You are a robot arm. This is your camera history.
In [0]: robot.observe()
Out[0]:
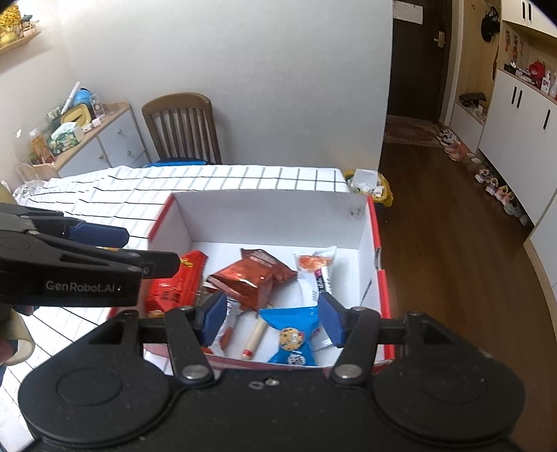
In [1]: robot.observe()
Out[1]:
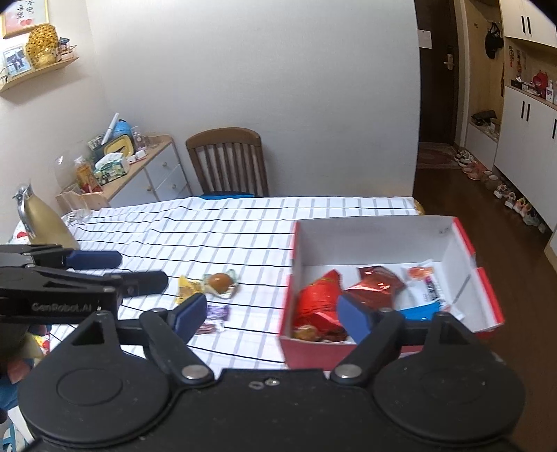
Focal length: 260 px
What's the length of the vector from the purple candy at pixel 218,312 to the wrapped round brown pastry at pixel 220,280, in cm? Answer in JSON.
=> {"result_cm": 5.6}
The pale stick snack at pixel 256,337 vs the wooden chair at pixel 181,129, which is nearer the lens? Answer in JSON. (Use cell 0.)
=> {"result": "pale stick snack"}
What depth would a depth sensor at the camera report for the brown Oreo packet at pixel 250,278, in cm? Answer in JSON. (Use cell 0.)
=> {"result_cm": 29.8}
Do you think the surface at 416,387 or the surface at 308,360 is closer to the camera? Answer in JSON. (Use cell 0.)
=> {"result": "surface at 416,387"}
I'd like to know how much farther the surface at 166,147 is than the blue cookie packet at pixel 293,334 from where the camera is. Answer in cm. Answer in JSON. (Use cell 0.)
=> {"result_cm": 98.9}
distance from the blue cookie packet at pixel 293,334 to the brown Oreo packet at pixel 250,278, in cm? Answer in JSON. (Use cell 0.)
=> {"result_cm": 8.3}
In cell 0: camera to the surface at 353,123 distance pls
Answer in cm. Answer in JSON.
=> {"result_cm": 106.2}
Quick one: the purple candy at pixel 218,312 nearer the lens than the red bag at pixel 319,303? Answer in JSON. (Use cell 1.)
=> {"result": false}
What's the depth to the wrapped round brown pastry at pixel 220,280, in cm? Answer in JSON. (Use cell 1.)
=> {"result_cm": 43.9}
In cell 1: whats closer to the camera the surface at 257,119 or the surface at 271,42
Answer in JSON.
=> {"result": "surface at 271,42"}
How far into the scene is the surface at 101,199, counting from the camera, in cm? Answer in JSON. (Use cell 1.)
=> {"result_cm": 79.5}
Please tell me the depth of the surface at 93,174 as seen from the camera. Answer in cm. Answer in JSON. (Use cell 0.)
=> {"result_cm": 63.9}
